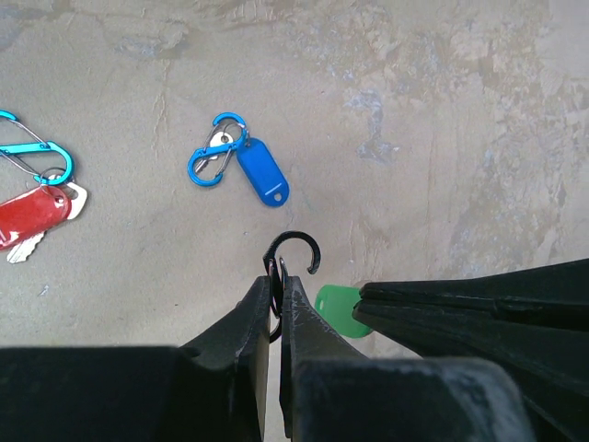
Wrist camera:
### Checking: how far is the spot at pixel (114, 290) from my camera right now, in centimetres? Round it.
21 centimetres

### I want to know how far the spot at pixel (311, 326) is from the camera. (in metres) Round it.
0.09 metres

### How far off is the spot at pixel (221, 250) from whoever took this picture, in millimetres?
231 millimetres

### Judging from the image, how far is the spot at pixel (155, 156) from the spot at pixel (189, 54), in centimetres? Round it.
7 centimetres

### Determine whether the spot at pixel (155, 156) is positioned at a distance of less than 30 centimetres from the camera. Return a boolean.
true

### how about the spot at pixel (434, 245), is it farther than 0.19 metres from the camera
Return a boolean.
true

